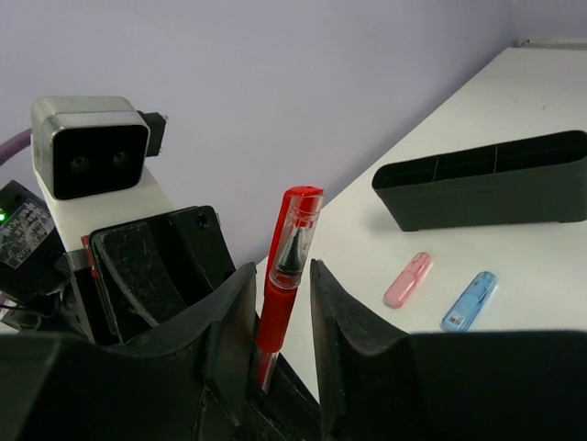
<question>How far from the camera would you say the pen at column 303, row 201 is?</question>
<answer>4.2 inches</answer>
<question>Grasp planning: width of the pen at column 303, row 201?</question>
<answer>0.4 inches</answer>
